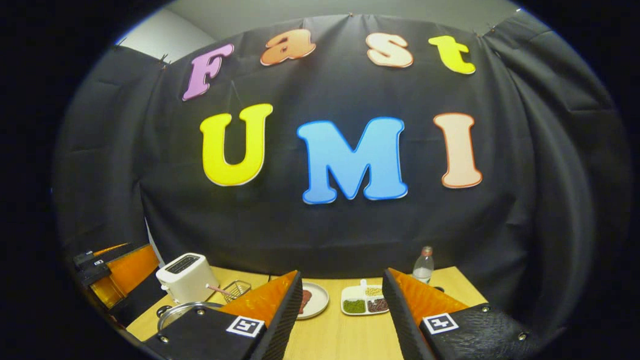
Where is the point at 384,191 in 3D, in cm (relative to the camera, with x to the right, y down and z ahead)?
(20.7, 4.1, 60.0)

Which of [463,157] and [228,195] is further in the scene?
[228,195]

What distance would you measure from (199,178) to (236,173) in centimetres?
19.6

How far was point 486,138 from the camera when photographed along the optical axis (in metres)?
0.516

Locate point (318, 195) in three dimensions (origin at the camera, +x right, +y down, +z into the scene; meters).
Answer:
(-0.006, 0.056, 0.630)

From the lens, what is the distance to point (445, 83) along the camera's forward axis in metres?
0.535

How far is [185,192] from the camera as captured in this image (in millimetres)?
704

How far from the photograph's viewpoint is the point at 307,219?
64.4 cm

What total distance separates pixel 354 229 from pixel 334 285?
0.264 metres

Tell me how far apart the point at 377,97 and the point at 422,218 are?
19.39 inches

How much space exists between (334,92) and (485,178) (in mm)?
649

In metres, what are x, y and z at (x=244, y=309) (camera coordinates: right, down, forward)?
(-0.043, 0.077, 0.077)

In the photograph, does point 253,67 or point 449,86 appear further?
point 253,67

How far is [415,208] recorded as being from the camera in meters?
0.588

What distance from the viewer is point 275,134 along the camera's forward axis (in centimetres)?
63.3

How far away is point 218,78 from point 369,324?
45.44 inches

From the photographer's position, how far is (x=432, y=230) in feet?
1.903

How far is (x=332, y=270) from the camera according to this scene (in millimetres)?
653

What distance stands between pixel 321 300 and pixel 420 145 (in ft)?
2.206

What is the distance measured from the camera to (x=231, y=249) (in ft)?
2.304
